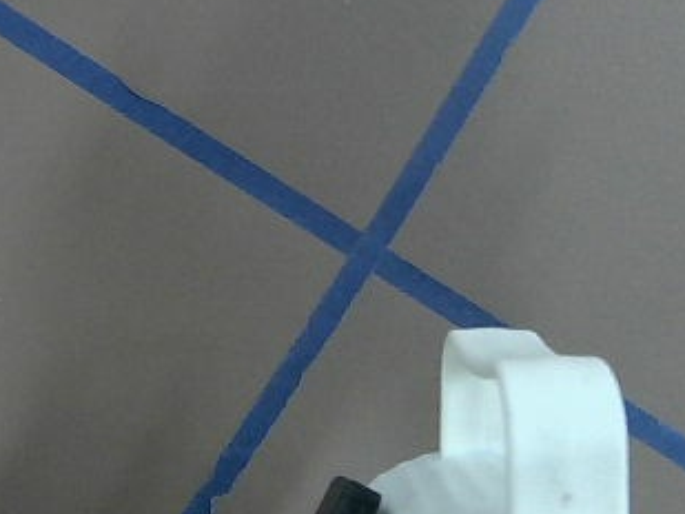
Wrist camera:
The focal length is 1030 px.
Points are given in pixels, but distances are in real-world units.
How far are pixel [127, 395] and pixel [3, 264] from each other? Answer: About 62 mm.
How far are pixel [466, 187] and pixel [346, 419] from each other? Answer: About 91 mm.
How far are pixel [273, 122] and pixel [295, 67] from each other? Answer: About 20 mm.
